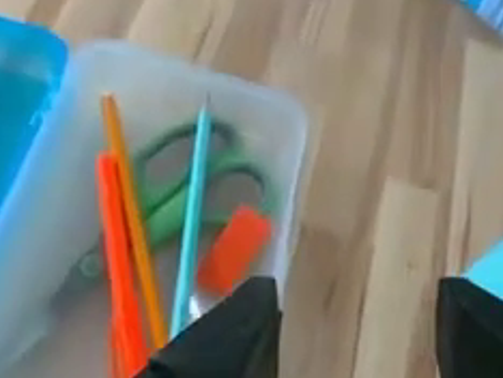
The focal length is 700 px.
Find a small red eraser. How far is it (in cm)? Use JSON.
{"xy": [237, 252], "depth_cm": 35.6}
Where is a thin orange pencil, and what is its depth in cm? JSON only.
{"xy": [117, 149], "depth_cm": 35.4}
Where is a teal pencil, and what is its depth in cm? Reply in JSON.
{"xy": [188, 228], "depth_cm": 35.0}
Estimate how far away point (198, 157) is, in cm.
37.2
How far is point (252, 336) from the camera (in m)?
0.081
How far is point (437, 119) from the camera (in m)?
0.456
